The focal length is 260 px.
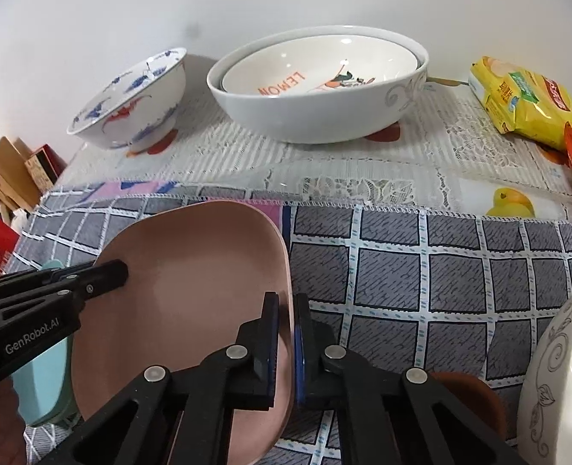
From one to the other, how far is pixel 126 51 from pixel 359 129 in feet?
1.28

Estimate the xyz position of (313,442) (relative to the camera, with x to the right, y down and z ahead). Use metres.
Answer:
(0.014, 0.104, 0.100)

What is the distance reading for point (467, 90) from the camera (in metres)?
0.23

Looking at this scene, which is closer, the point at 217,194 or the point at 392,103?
the point at 392,103

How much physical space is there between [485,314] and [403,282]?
5.5 cm

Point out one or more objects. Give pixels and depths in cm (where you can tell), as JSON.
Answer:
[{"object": "grey checked cloth", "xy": [408, 271], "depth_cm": 13.6}, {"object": "brown dish", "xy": [472, 400]}]

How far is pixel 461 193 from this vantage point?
15.1 centimetres

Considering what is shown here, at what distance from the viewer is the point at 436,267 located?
13.2cm

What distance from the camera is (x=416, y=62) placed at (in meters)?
0.17

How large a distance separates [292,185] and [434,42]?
0.27 metres

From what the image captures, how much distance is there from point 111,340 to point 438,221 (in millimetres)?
225

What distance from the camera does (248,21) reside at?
0.25 meters

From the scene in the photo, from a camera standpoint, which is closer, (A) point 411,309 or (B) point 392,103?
(A) point 411,309

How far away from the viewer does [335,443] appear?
9.7 centimetres

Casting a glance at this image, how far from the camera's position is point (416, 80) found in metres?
0.14

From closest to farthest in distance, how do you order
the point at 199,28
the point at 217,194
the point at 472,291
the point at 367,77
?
the point at 472,291 < the point at 217,194 < the point at 367,77 < the point at 199,28

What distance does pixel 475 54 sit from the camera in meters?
0.21

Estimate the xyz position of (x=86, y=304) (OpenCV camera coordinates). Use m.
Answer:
(-0.131, 0.047, 0.131)
